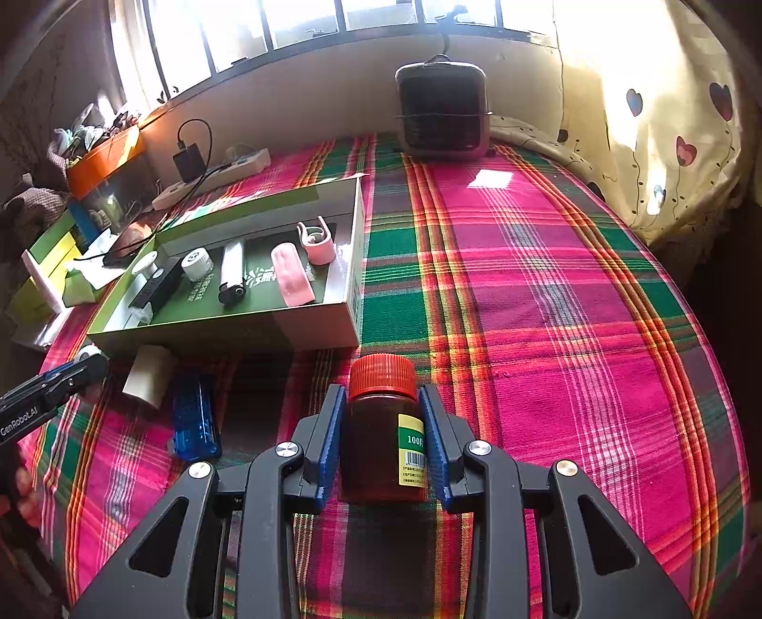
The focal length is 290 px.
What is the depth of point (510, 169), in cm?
30.3
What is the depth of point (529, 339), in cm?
14.7
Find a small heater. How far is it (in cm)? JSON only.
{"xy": [443, 112], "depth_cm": 27.9}
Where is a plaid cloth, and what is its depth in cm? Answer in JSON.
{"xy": [548, 310], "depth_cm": 15.7}
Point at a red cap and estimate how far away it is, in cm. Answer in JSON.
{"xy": [383, 376], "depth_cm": 10.9}
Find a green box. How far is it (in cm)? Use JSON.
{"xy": [310, 329], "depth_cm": 14.7}
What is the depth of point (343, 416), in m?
0.106
